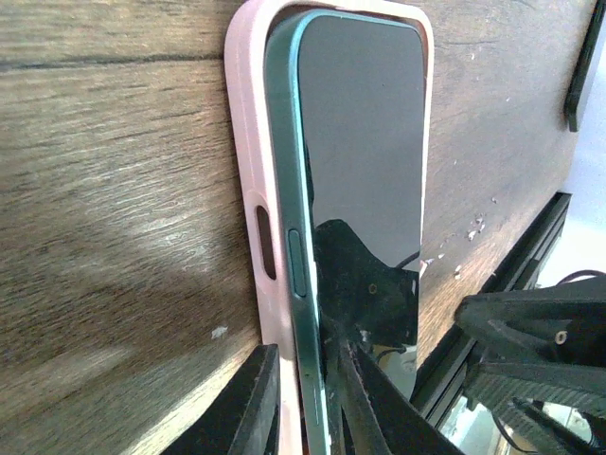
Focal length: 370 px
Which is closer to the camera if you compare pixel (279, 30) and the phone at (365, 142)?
pixel (279, 30)
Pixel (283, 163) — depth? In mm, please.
77
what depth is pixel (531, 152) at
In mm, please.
313
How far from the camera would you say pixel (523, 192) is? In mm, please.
325
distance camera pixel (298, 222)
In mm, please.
81
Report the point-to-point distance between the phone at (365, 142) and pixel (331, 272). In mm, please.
34
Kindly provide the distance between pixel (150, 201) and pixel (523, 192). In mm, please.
337
